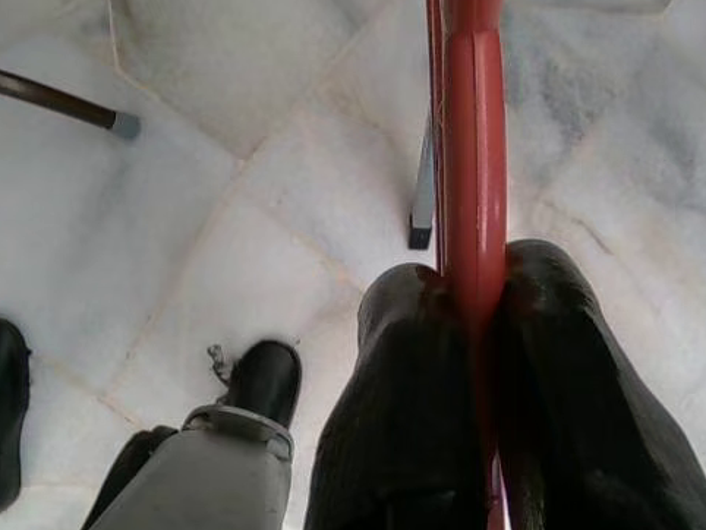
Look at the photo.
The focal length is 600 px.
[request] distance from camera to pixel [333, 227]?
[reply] Roughly 62.0 cm.
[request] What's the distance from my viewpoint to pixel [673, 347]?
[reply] Around 64.2 cm.
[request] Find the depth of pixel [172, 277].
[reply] I'd say 61.5 cm.
